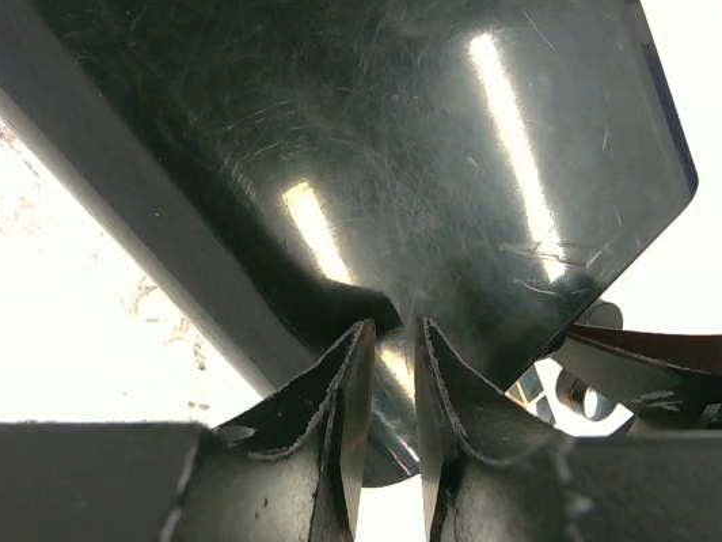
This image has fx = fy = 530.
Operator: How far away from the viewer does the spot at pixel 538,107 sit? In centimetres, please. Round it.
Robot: approx. 17 cm
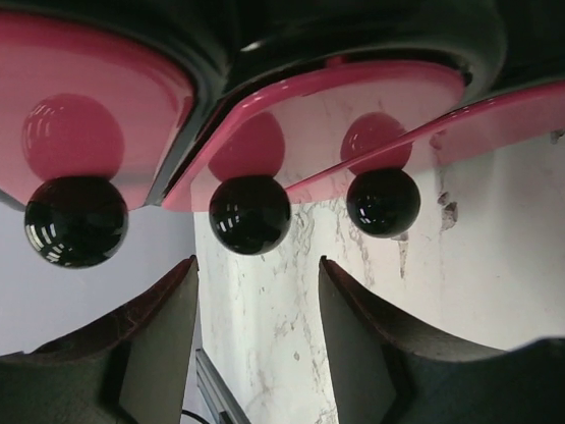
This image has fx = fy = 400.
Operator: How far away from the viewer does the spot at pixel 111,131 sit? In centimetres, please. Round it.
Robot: approx. 8 cm
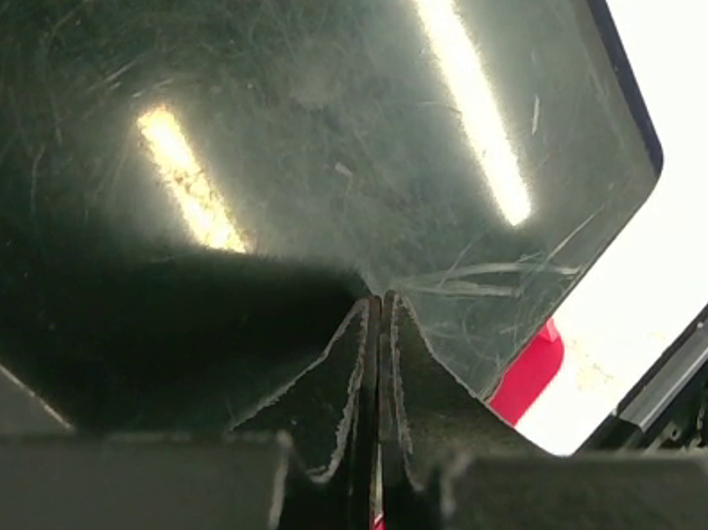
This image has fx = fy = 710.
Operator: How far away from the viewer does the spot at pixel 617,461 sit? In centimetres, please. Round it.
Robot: approx. 3 cm
